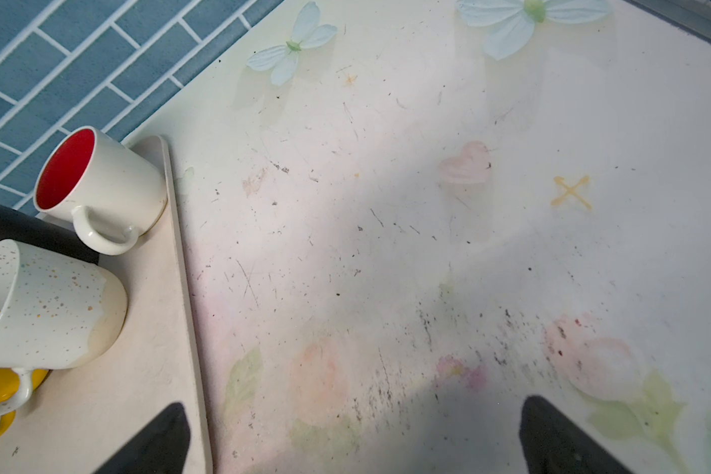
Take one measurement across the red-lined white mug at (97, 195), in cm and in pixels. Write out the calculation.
Physical span ~ 8.4 cm
Edge pixels: (75, 229), (129, 150)
Span in the image = sqrt((129 - 75)**2 + (229 - 150)**2) = 96 px
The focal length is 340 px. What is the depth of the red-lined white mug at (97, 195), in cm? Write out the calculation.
Depth = focal length * physical span / span in the image = 340 * 8.4 / 96 = 29.8 cm
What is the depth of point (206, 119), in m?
0.403
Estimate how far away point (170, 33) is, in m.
0.438
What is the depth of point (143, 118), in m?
0.500
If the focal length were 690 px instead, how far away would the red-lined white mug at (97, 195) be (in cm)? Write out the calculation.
Depth = focal length * physical span / span in the image = 690 * 8.4 / 96 = 60.4 cm
